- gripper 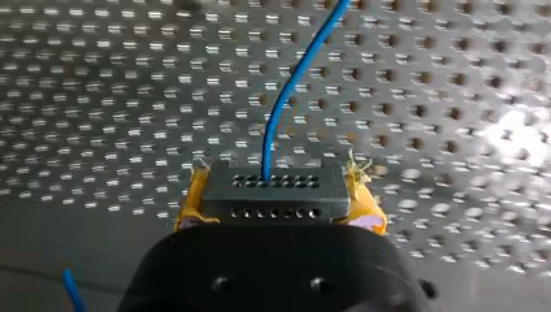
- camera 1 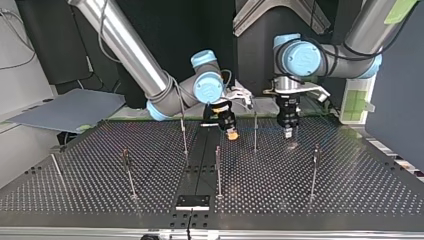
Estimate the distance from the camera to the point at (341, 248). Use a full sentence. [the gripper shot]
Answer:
The depth of the point at (341, 248) is 8.1 centimetres.
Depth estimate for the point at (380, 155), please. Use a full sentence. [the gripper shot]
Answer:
Seen from the camera, the point at (380, 155) lies at a depth of 25.4 centimetres.
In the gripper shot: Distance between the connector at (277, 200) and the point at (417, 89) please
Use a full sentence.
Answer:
The estimated distance from the point at (417, 89) to the connector at (277, 200) is 16.6 centimetres.
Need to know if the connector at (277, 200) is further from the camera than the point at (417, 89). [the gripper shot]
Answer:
no
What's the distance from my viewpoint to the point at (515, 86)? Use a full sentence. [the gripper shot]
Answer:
Measured from the camera, the point at (515, 86) is 22.8 centimetres away.
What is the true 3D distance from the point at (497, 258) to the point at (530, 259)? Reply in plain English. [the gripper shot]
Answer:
Straight-line distance, the point at (497, 258) to the point at (530, 259): 2.0 centimetres.
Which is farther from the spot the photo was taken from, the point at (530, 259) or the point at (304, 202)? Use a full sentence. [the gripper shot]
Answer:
From the camera's viewpoint, the farther of the point at (530, 259) and the point at (304, 202) is the point at (530, 259).
